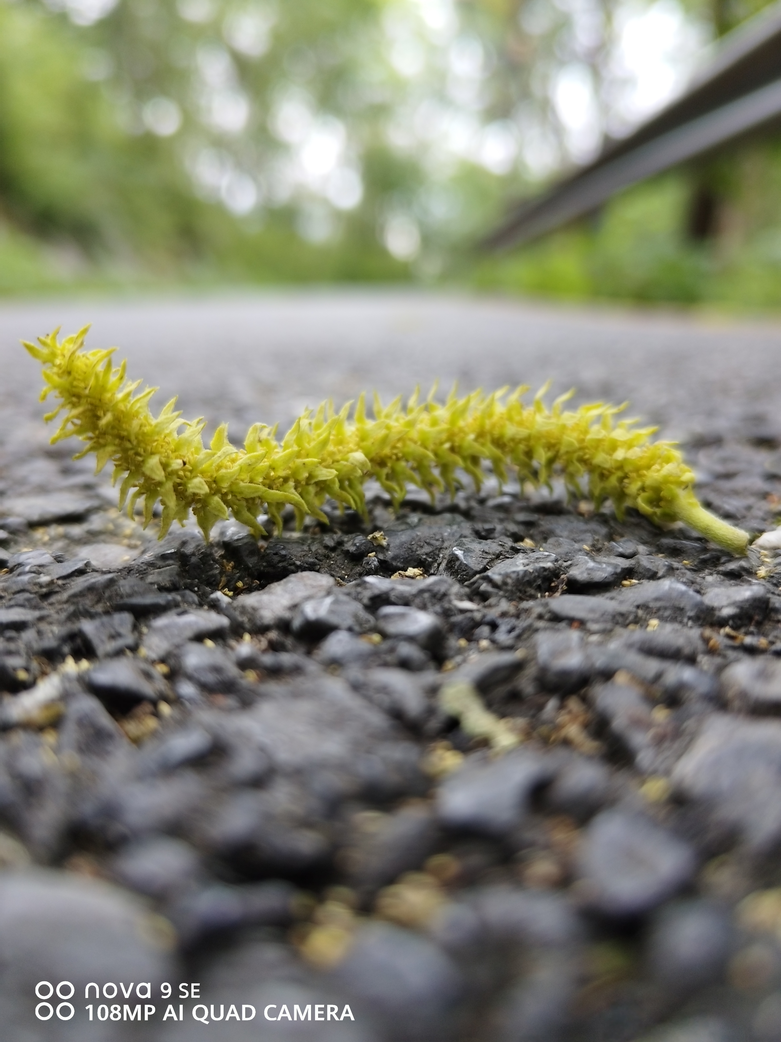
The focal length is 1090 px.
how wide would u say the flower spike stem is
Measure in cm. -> 1.0
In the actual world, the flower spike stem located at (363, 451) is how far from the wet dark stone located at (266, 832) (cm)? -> 4.4
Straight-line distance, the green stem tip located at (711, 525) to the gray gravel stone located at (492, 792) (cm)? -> 4.6
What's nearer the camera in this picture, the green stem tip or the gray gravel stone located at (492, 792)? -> gray gravel stone
